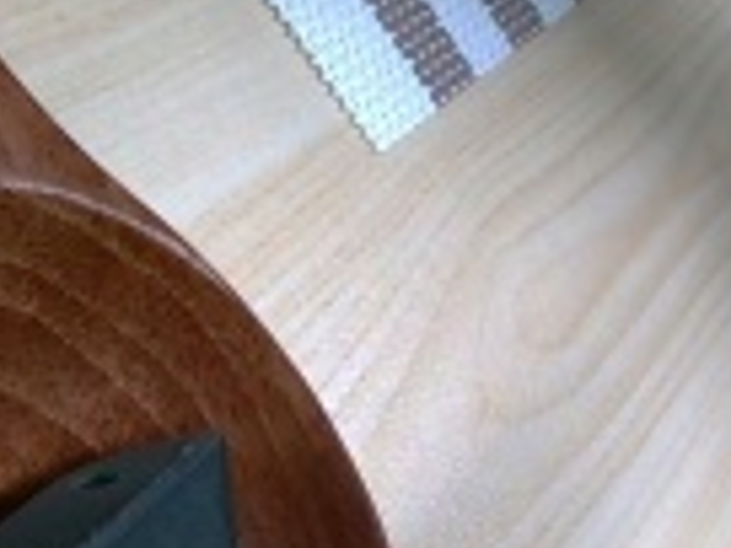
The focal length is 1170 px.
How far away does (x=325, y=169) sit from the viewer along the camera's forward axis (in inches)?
5.44

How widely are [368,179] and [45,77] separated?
0.037 metres

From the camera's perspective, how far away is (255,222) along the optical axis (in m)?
0.129

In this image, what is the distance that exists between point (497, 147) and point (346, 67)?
0.081ft

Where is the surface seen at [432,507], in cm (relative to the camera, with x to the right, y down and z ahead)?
(0.7, 2.6, 12.9)

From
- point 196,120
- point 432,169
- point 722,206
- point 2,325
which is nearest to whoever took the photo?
point 2,325

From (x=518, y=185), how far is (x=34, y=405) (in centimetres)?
9.1

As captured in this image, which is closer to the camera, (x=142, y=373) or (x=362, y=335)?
(x=142, y=373)

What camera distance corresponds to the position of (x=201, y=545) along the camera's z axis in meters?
0.082

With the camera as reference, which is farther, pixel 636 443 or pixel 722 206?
pixel 722 206

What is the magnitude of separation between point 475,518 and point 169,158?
0.164ft

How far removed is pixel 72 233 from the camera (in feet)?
0.274

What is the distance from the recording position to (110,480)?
0.266 ft

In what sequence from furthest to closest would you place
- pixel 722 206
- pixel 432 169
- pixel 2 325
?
pixel 722 206
pixel 432 169
pixel 2 325

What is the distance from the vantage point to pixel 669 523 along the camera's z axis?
15.4 centimetres

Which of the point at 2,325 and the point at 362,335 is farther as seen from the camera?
the point at 362,335

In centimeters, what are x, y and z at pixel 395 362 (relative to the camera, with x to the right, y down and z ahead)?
(0.4, 1.0, 13.4)

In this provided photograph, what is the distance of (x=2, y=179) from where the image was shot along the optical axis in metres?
0.080

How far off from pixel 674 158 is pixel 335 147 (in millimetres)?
73

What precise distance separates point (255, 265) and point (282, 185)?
0.011 metres

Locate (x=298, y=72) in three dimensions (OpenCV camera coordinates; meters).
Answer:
(-0.007, -0.023, 0.142)

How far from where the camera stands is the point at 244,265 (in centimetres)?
12.6

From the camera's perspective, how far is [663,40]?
202 millimetres
